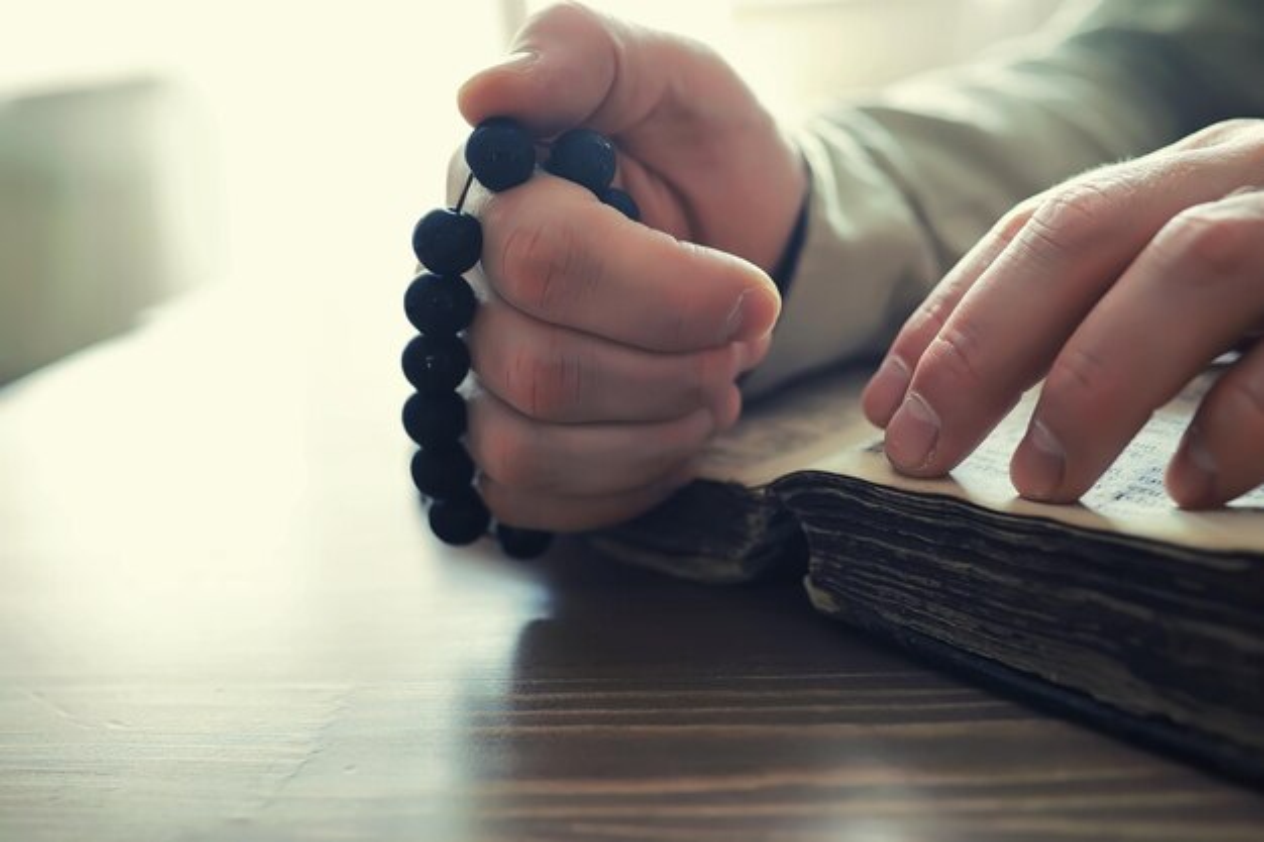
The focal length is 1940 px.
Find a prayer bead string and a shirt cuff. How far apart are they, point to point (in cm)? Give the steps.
Prayer bead string: at (459, 307), depth ≈ 41.7 cm
Shirt cuff: at (845, 263), depth ≈ 48.5 cm
Offset in the image plane ≈ 9.2 cm
Depth offset = 48.5 − 41.7 = 6.8 cm
Straight-line distance = √(offset in the image plane² + depth offset²) = √(9.2² + 6.8²) = 11.4 cm
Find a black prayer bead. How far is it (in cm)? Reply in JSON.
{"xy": [499, 154], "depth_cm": 40.2}
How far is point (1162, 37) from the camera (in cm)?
55.0
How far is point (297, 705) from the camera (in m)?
0.39
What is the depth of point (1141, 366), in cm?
34.4
